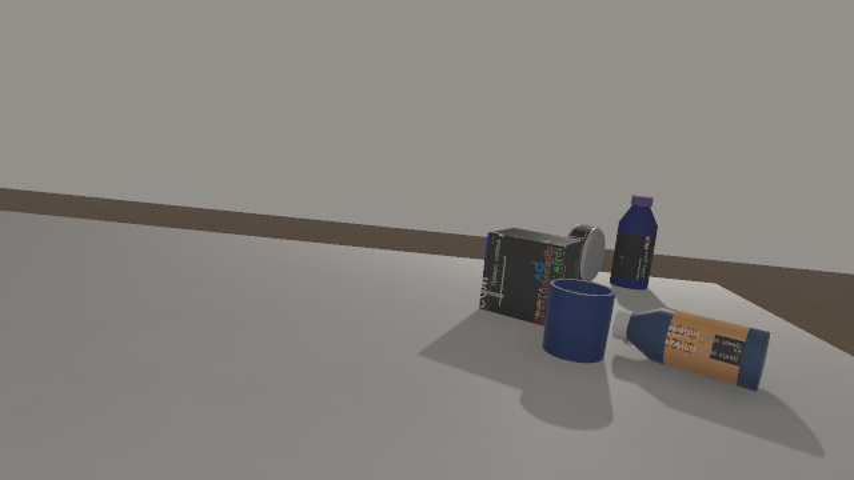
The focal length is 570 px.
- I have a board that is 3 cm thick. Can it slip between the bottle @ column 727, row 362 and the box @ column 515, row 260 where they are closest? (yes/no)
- Yes.
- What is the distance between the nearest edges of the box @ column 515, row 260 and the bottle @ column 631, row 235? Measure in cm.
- 21 cm.
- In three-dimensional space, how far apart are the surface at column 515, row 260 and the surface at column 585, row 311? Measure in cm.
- 13 cm.
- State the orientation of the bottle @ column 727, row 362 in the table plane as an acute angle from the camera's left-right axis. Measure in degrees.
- 36 degrees.
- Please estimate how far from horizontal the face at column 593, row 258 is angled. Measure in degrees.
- 90 degrees.
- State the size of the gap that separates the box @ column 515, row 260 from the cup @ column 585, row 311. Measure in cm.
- 4 cm.
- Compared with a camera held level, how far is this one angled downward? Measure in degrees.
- 10 degrees.
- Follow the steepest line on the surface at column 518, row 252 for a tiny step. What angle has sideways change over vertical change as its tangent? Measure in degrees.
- 0 degrees.
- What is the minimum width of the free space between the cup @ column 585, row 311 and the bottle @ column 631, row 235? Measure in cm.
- 30 cm.
